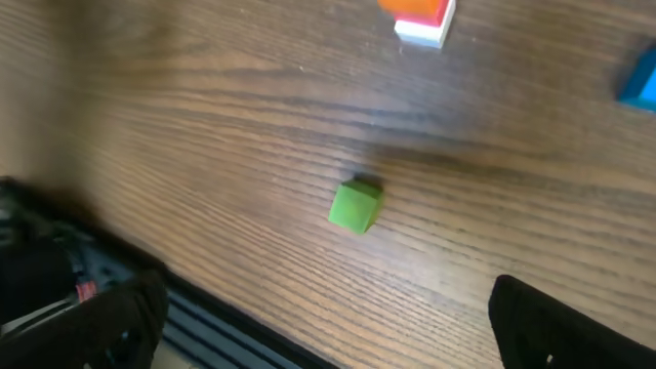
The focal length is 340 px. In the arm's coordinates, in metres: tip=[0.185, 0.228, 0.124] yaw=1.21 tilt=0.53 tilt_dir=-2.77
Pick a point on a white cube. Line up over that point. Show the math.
White cube: pixel (422, 33)
Spot straight below the gripper: (404, 213)
Offset right in the picture ≈ 0.009 m
Offset up in the picture ≈ 0.108 m
Picture right, in the arm's axes = (cos(yaw), sin(yaw)) = (cos(1.21), sin(1.21)) = (0.353, 0.936)
Picture up, in the arm's axes = (-sin(yaw), cos(yaw)) = (-0.936, 0.353)
Move = offset right · picture right + offset up · picture up = 0.009 · (0.353, 0.936) + 0.108 · (-0.936, 0.353) = (-0.098, 0.047) m
Goal = tip + move = (0.185, 0.228) + (-0.098, 0.047) = (0.087, 0.275) m
Distance to move = √((-0.098)² + 0.047²) = 0.109 m
Lined up to begin with (within 0.02 m)? 0.109 ≥ 0.02, so no
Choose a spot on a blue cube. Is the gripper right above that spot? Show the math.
Blue cube: pixel (640, 76)
Spot straight below the gripper: (404, 213)
Offset right in the picture ≈ 0.112 m
Offset up in the picture ≈ 0.081 m
Picture right, in the arm's axes = (cos(yaw), sin(yaw)) = (cos(1.21), sin(1.21)) = (0.353, 0.936)
Picture up, in the arm's axes = (-sin(yaw), cos(yaw)) = (-0.936, 0.353)
Move = offset right · picture right + offset up · picture up = 0.112 · (0.353, 0.936) + 0.081 · (-0.936, 0.353) = (-0.036, 0.133) m
Goal = tip + move = (0.185, 0.228) + (-0.036, 0.133) = (0.149, 0.361) m
Distance to move = √((-0.036)² + 0.133²) = 0.138 m
Lined up (within 0.02 m)? 0.138 ≥ 0.02, so no
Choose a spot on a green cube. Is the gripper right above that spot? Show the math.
Green cube: pixel (357, 206)
Spot straight below the gripper: (404, 213)
Offset right in the picture ≈ -0.025 m
Offset up in the picture ≈ 0.008 m
Picture right, in the arm's axes = (cos(yaw), sin(yaw)) = (cos(1.21), sin(1.21)) = (0.353, 0.936)
Picture up, in the arm's axes = (-sin(yaw), cos(yaw)) = (-0.936, 0.353)
Move = offset right · picture right + offset up · picture up = -0.025 · (0.353, 0.936) + 0.008 · (-0.936, 0.353) = (-0.016, -0.021) m
Goal = tip + move = (0.185, 0.228) + (-0.016, -0.021) = (0.169, 0.207) m
Distance to move = √((-0.016)² + (-0.021)²) = 0.026 m
Lined up (within 0.02 m)? 0.026 ≥ 0.02, so no
